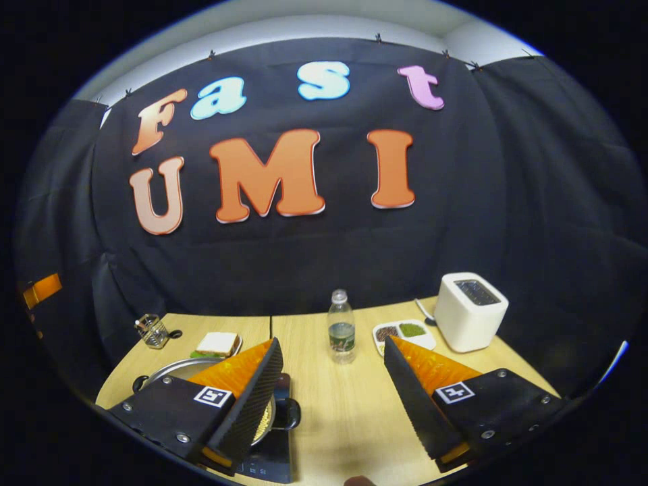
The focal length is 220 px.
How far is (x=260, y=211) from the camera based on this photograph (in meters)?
0.611

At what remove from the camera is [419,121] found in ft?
1.952

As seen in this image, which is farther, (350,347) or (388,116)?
(388,116)

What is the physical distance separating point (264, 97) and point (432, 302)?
36.38 inches

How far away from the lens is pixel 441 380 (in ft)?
0.233

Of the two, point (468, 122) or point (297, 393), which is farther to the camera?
point (468, 122)

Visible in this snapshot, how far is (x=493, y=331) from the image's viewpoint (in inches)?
13.40

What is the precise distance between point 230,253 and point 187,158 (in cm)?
37.9

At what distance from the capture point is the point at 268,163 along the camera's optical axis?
0.565 meters

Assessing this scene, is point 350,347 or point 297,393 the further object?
point 350,347

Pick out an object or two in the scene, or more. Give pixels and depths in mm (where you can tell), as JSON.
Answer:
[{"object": "counter", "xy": [341, 397], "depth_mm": 320}, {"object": "plate", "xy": [238, 345], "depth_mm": 473}, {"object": "induction cooktop", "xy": [264, 462]}]

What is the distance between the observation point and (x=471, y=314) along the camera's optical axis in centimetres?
34.9

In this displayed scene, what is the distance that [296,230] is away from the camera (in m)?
0.655

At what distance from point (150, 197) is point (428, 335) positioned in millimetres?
983

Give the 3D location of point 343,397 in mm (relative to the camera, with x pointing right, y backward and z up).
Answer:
(36, -322, -343)

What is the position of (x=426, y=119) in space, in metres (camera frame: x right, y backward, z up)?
(0.365, -0.592, 0.509)

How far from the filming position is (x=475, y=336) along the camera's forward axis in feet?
1.147

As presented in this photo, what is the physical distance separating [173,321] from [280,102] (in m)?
0.887
